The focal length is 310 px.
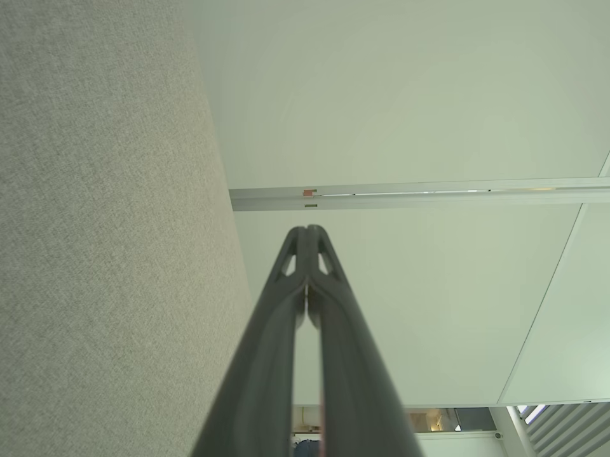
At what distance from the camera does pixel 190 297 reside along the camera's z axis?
33.1 centimetres

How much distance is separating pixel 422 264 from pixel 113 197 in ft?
2.707

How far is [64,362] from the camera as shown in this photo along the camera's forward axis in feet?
0.582

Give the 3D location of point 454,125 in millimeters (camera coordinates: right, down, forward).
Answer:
(335, -232, 690)

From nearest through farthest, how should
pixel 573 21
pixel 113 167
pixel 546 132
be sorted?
pixel 113 167 → pixel 573 21 → pixel 546 132

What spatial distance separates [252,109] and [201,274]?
0.464 m

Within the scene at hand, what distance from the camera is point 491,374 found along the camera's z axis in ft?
3.615

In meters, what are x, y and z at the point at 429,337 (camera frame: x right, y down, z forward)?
(0.405, 0.356, 1.022)

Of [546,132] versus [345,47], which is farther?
[546,132]

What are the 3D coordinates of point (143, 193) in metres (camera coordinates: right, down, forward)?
(-0.132, -0.029, 0.248)

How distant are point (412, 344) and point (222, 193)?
87.1 centimetres

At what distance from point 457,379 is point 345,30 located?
45.71 inches

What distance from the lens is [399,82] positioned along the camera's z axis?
0.648 m

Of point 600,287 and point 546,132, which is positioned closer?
point 546,132

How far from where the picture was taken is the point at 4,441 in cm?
14.4

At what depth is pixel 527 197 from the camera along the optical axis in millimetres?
762

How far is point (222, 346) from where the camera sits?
431 millimetres

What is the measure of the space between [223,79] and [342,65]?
0.851ft

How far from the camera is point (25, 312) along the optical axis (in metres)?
0.153

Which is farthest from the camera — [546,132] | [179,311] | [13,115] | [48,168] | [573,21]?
[546,132]

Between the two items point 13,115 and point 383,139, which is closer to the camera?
point 13,115

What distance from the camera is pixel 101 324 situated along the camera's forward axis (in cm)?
20.6

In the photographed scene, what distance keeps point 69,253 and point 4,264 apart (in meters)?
0.037
